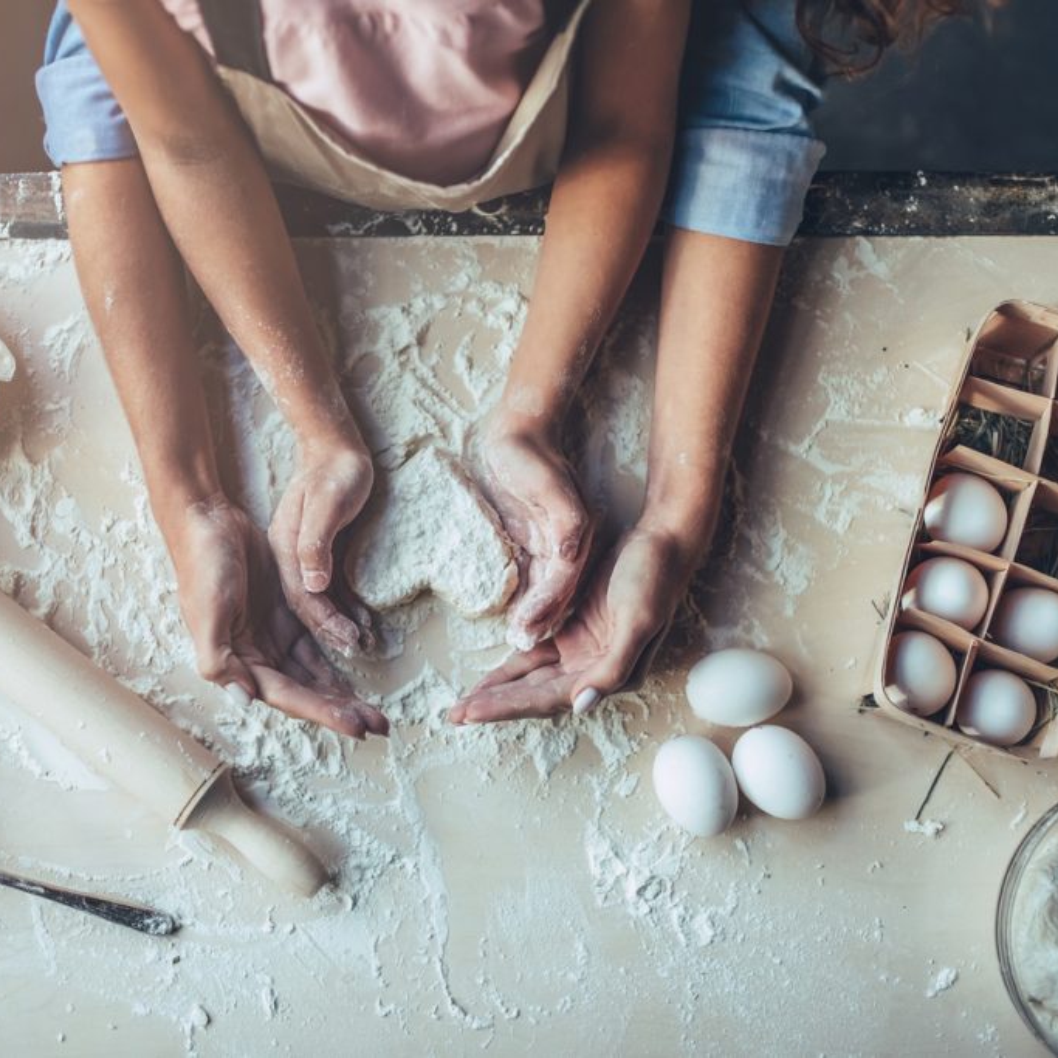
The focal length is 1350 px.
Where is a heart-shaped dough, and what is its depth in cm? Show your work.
Position in the image: (431, 541)
Edges: (370, 507), (513, 589)
Size in pixels = √((513 - 370)² + (589 - 507)²) = 165 px
Real size ≈ 8.6 cm
Distance = focal length · real size / size in pixels = 1350 · 8.6 / 165 = 70.4 cm
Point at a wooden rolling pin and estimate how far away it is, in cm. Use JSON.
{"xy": [28, 666], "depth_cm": 69.2}
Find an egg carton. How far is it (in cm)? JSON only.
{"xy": [1051, 502], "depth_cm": 69.3}
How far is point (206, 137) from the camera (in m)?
0.661
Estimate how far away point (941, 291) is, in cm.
74.7
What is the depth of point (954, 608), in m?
0.675
